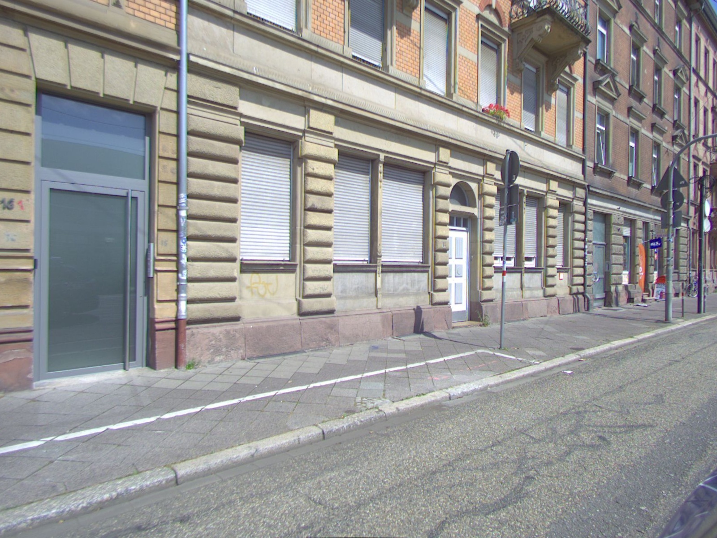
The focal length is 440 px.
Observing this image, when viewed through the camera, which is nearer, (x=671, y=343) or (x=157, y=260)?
(x=157, y=260)

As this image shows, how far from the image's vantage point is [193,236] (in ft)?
20.3

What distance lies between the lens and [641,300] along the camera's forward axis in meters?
18.1

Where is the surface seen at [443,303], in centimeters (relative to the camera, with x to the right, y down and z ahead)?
(188, 73, 986)

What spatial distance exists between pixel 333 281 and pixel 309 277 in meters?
0.51

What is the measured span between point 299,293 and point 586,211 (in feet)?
37.5

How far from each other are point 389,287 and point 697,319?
32.4 feet

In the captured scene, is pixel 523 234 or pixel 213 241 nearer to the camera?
pixel 213 241

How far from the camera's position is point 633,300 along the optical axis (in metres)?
17.9

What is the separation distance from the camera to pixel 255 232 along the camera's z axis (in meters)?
7.14

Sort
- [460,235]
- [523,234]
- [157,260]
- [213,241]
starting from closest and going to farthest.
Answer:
1. [157,260]
2. [213,241]
3. [460,235]
4. [523,234]

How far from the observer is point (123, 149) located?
5.84 m

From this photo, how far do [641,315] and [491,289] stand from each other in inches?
227

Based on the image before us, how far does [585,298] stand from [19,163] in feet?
48.8

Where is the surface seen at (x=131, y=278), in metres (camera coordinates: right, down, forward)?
(-2.94, 0.11, 5.74)

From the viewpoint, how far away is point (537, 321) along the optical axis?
37.5ft

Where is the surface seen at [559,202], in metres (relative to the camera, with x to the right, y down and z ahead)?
(6.03, -1.92, 13.33)

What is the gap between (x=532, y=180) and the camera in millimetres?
12359

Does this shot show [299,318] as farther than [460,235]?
No

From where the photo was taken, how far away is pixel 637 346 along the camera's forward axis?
8655mm

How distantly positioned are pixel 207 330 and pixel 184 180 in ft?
6.60

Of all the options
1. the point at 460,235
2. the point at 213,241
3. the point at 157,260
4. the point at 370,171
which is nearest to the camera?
the point at 157,260

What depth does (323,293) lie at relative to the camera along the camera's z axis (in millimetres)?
7694
